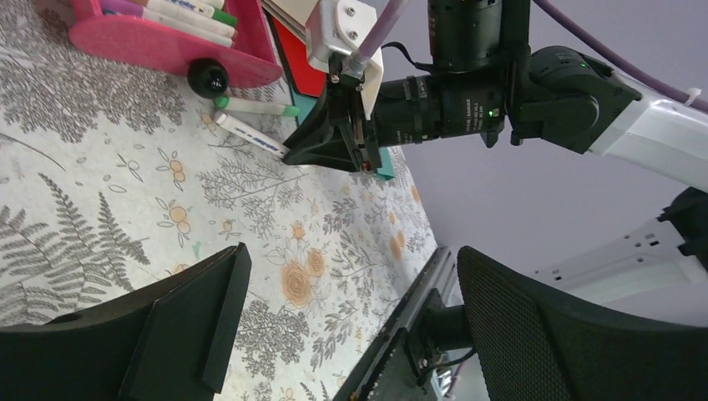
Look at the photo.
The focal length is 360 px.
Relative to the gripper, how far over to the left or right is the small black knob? Left: 11.0 cm
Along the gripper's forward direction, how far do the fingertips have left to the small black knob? 16.4 cm
